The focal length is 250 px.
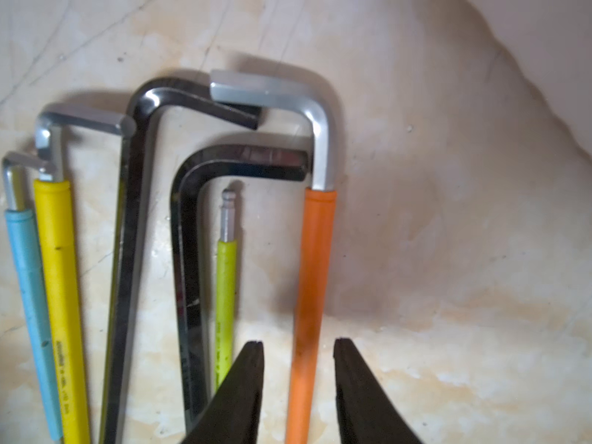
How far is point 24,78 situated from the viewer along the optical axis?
8.3 cm

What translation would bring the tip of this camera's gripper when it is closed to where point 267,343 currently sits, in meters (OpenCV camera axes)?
(-0.013, 0.003, 0.020)

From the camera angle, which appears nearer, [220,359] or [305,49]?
[305,49]

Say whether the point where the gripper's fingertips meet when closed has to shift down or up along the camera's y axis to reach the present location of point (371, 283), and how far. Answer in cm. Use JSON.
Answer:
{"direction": "up", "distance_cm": 2.4}

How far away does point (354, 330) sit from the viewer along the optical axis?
0.12 metres

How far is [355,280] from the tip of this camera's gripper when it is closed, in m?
0.04

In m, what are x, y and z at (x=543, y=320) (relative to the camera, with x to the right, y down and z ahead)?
(0.116, 0.043, 0.118)

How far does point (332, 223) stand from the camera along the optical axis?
0.308ft

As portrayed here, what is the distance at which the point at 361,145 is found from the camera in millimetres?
93

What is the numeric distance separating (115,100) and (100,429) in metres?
0.14

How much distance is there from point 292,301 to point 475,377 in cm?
10.1

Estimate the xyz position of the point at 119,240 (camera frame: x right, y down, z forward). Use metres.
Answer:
(-0.067, 0.006, 0.094)

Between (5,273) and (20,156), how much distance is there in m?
0.05

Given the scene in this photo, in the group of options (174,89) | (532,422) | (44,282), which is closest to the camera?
(174,89)

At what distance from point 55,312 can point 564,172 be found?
20.8 centimetres

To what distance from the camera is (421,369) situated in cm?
12.3

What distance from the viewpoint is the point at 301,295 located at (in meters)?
0.10

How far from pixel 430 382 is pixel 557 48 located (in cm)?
13.7

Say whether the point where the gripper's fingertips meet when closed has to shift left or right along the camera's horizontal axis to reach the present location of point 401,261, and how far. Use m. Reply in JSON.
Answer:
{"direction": "right", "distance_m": 0.045}

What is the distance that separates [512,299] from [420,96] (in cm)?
9.5

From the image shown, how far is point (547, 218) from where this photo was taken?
0.10 meters

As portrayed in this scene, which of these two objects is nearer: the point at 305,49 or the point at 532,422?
the point at 305,49

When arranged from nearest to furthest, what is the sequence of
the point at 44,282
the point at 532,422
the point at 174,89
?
the point at 174,89, the point at 44,282, the point at 532,422

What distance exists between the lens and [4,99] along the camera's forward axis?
0.08 m

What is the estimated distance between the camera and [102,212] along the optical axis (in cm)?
9.6

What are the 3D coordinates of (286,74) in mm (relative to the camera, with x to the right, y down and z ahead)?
(-3, -47, 85)
